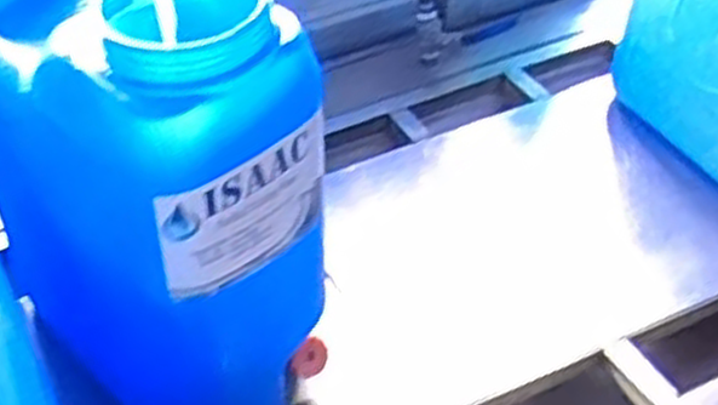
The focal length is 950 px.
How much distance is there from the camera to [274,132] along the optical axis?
2.085 feet

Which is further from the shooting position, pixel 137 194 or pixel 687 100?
pixel 687 100

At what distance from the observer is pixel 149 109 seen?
1.848 ft

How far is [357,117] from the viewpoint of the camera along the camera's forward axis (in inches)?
48.44

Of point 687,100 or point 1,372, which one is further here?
point 687,100

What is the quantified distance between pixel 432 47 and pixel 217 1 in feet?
1.949

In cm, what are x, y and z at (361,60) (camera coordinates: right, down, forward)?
(0.3, -20.0, 133.1)

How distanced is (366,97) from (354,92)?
0.019 m

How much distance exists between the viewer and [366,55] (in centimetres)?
132.5

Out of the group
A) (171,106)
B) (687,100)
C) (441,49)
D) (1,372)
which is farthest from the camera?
(441,49)

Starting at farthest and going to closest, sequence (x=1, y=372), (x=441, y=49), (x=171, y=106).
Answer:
(x=441, y=49)
(x=171, y=106)
(x=1, y=372)

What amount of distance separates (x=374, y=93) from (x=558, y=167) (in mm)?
392

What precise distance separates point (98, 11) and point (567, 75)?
0.945 meters

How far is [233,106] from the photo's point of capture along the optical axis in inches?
23.00

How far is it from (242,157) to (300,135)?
0.052 meters

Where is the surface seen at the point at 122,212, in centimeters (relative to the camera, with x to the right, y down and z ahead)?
(-15.7, 0.7, 61.9)

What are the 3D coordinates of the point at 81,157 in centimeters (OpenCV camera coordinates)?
(-18.5, -3.0, 61.8)

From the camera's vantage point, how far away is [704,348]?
1061 millimetres

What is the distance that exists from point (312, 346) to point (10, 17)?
0.386 m

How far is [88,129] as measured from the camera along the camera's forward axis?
59.7cm

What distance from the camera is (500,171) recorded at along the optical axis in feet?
5.402

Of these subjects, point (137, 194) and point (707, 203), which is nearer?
point (137, 194)

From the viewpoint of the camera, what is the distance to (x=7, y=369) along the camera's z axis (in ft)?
1.536
